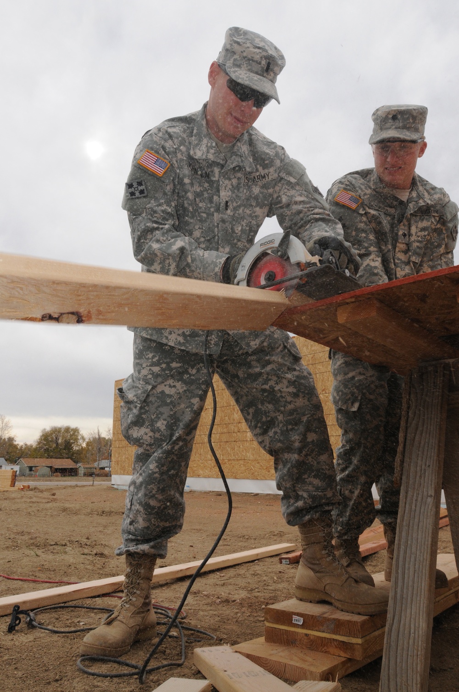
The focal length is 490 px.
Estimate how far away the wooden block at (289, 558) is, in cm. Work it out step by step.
Edge pixels: (278, 560), (301, 555)
Real size ~ 17.6 cm
Size in pixels = sqrt((301 - 278)**2 + (560 - 555)**2) = 24 px
Distance from the camera = focal length * real size / size in pixels = 490 * 17.6 / 24 = 359.3 cm
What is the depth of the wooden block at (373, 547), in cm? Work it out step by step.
Edge pixels: (360, 551), (386, 542)
Real size ~ 21.8 cm
Size in pixels = sqrt((386 - 360)**2 + (551 - 542)**2) = 28 px
Distance from the camera = focal length * real size / size in pixels = 490 * 21.8 / 28 = 381.5 cm
